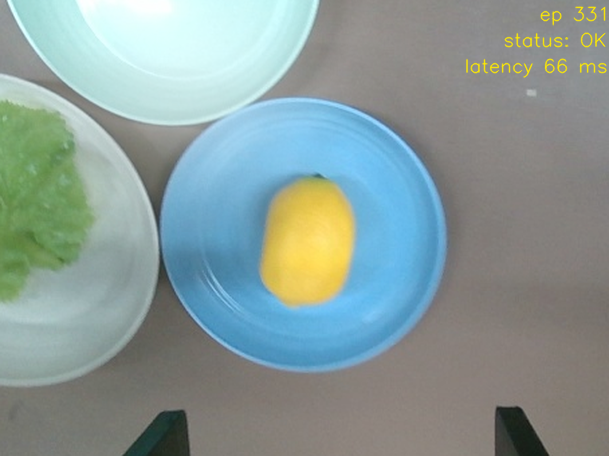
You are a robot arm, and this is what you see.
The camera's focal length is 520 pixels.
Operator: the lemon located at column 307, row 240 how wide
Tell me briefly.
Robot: Somewhere near 56 mm.
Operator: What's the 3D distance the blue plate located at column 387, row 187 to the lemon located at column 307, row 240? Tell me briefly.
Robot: Around 76 mm, point to point.
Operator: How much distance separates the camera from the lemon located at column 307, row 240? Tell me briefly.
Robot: Around 324 mm.
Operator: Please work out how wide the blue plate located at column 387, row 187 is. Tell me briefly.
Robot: It's about 198 mm across.
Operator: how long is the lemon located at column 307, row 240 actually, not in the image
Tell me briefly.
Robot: That's around 84 mm.
